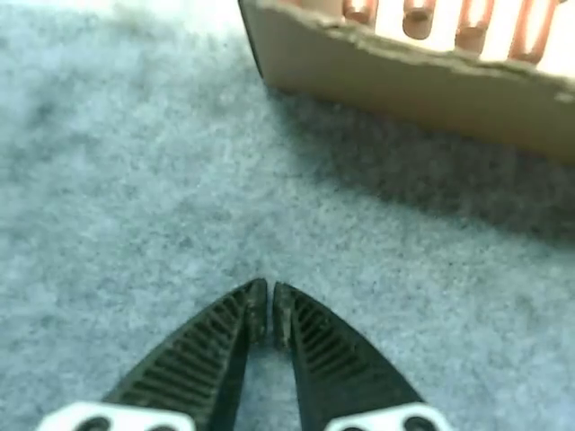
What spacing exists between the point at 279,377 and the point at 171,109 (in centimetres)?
8.8

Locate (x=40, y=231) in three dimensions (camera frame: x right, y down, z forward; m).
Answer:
(-0.078, 0.005, 0.124)

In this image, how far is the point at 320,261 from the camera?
0.123 m

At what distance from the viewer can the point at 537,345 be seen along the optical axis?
0.400 feet

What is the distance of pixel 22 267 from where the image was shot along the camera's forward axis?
0.124m

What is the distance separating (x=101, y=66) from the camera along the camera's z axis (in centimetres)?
12.4

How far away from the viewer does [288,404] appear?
0.122m

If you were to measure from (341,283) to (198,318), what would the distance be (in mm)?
44

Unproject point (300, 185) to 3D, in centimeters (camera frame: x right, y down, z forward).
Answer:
(0.1, -0.9, 12.4)

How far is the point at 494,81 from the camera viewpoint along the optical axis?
7.7cm

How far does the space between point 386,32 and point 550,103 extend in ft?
0.191

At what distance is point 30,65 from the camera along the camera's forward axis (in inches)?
4.89

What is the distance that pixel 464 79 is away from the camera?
79 millimetres

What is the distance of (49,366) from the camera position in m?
0.123

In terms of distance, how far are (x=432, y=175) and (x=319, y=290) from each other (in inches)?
1.94

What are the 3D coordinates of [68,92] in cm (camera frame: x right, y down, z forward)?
(-7.0, -3.8, 12.4)

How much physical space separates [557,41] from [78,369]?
176 mm

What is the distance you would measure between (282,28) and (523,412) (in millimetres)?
126
